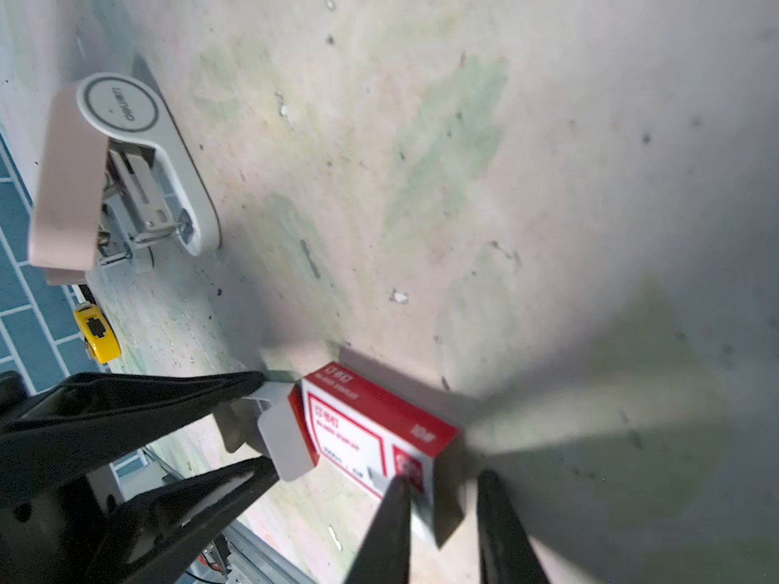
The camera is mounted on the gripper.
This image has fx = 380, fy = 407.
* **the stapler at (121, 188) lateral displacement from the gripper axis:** 11.8 centimetres left
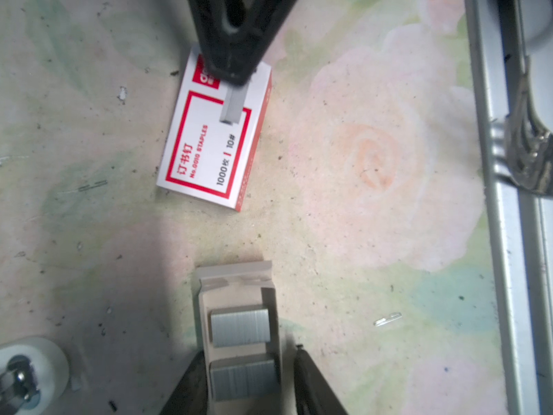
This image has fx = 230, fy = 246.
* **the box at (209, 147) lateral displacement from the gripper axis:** 1.4 centimetres left
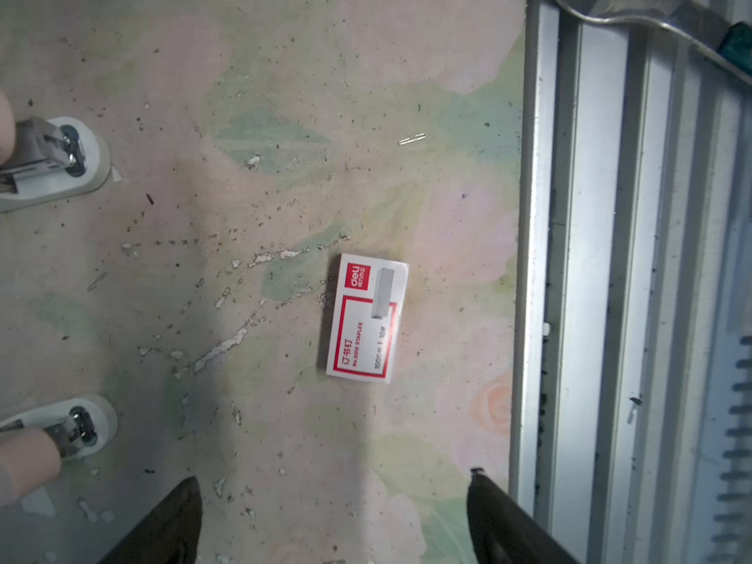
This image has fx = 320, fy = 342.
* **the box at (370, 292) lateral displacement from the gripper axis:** 1.8 centimetres right
